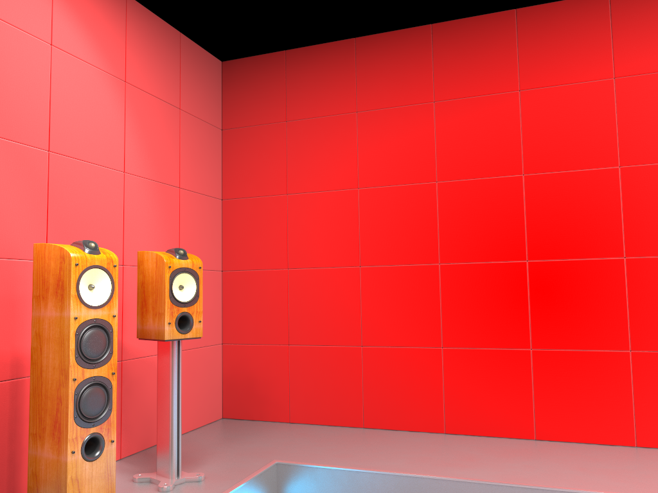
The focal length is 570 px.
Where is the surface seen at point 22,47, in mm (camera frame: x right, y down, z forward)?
(-1332, -865, 2480)

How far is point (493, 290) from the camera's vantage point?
10.8 feet

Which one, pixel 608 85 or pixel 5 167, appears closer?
pixel 5 167

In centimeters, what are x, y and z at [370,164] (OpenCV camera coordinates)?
(26, -52, 363)

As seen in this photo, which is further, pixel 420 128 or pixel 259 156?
pixel 259 156

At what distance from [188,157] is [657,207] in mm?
2732

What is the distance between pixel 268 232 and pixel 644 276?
2.25 metres

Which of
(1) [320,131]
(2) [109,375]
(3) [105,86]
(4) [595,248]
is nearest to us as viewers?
(2) [109,375]

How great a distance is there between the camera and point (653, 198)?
10.0 feet

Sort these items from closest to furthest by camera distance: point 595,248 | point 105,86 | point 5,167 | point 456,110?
point 5,167 → point 105,86 → point 595,248 → point 456,110

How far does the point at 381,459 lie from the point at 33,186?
2084 mm

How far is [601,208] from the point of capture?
3.14m

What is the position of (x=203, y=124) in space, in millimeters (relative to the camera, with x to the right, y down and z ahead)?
(-839, -818, 3806)

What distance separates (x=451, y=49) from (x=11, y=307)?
2776mm

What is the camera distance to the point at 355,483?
2697 millimetres

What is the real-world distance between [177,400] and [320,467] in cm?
76

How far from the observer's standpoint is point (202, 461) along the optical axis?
9.41 ft

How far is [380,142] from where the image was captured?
3.61m

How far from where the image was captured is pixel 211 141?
3885 mm

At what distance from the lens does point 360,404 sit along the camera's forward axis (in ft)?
11.6

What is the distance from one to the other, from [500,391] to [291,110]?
7.29ft

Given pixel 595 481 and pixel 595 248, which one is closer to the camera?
pixel 595 481

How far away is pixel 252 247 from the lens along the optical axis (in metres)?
3.88
